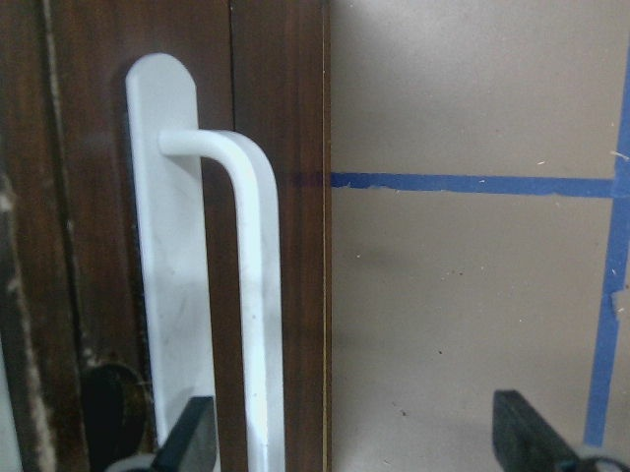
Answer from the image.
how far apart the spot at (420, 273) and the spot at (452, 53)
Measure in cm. 12.9 cm
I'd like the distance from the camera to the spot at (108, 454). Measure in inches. 5.1 in
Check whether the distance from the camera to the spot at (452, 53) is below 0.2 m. Nope
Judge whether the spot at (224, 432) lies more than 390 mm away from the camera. Nope
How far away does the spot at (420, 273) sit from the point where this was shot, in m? 0.281 m
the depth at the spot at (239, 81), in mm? 180 mm
